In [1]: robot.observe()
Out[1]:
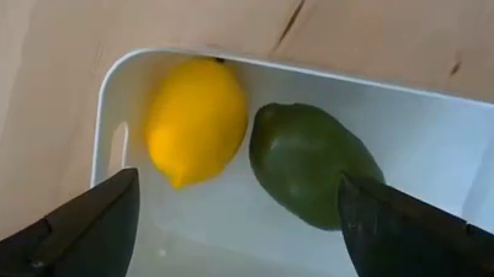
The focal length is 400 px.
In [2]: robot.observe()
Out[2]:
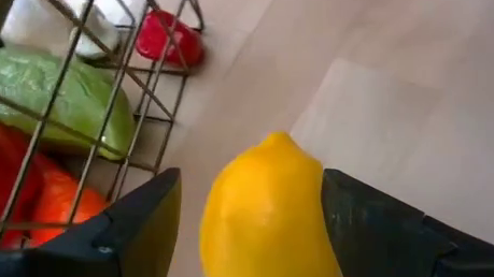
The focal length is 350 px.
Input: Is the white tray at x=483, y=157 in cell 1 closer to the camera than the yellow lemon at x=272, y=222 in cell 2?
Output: no
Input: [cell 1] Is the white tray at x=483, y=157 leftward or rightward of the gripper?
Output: right
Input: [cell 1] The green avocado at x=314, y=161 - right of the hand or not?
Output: yes
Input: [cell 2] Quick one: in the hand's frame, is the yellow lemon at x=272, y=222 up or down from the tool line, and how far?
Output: down: 0.006 meters
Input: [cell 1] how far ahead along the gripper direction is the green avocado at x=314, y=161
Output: approximately 0.066 meters
